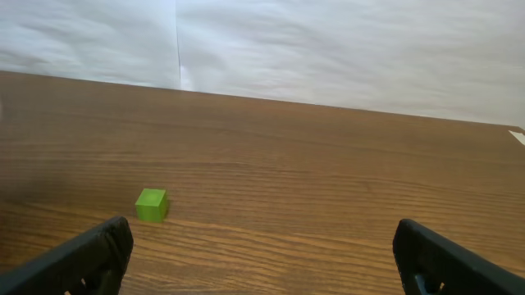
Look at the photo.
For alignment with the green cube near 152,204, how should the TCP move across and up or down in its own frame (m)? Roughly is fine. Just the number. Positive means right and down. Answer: -0.13, 0.12
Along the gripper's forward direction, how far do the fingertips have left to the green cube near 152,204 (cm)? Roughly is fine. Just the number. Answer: 16
